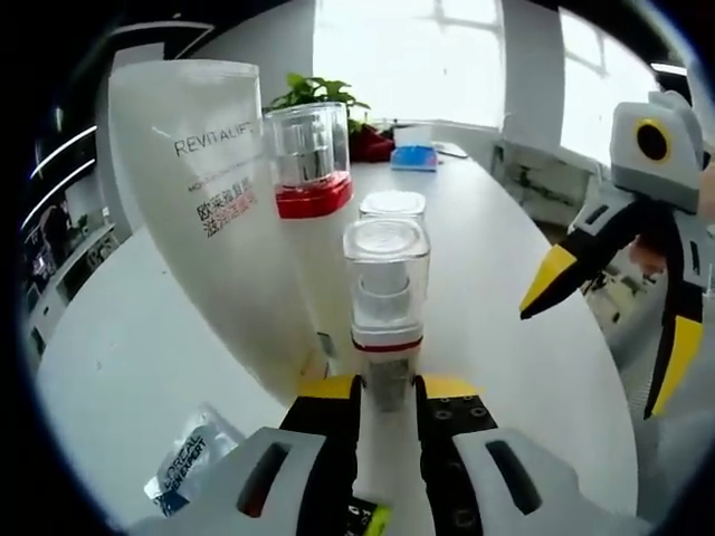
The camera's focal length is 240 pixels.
The distance between the lens and the small pump bottle at column 387, row 324 is 78 mm.
The range from the camera to the tall white tube at column 212, row 212 is 46 mm.
The point at column 380, row 159 lies at roughly 743 mm from the camera.
From the viewpoint of this photo, the point at column 225, row 411 is 127 mm away.
